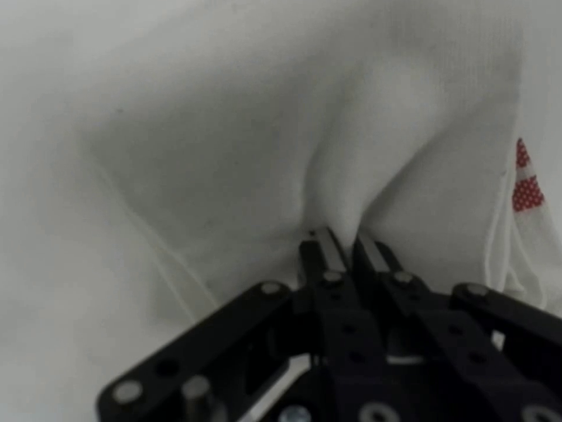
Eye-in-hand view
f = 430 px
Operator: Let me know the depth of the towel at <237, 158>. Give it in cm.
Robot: 16.3
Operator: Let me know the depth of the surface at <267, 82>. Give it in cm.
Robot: 15.3
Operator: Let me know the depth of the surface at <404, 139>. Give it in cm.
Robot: 15.4
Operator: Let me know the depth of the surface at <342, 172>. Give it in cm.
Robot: 15.7
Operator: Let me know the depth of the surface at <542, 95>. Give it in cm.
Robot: 16.9
